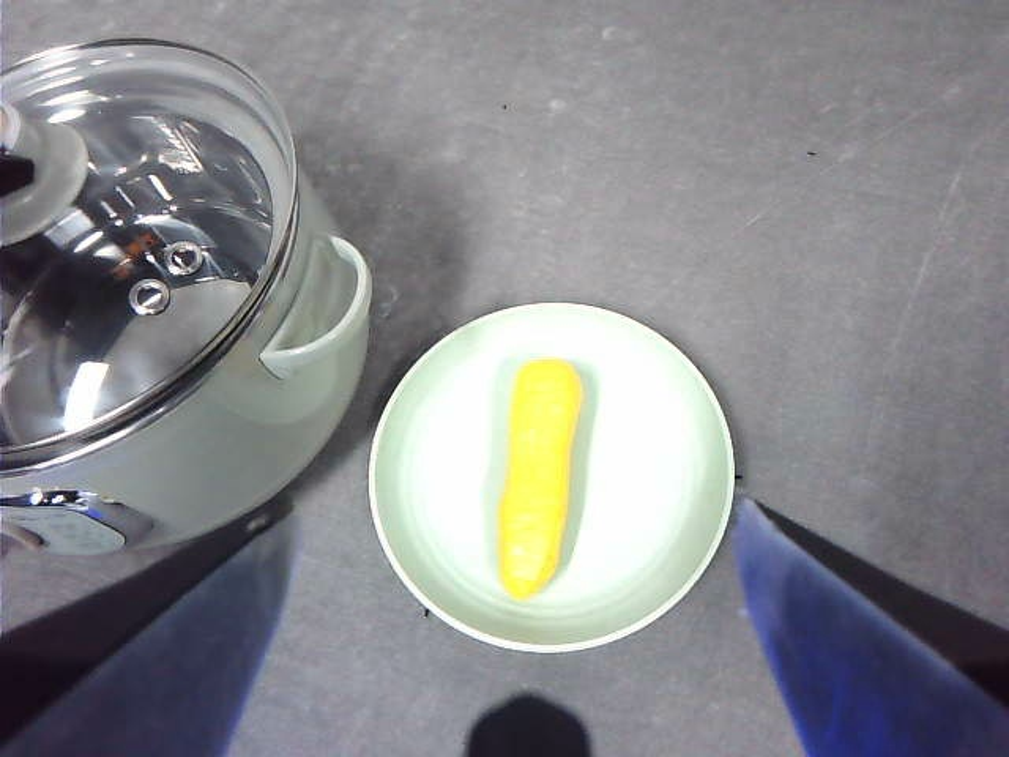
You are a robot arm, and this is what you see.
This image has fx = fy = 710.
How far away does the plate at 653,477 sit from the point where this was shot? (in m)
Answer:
0.399 m.
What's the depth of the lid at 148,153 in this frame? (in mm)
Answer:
418 mm.
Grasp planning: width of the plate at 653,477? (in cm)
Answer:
19.7 cm.
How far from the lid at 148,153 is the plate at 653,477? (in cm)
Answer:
34.7 cm.
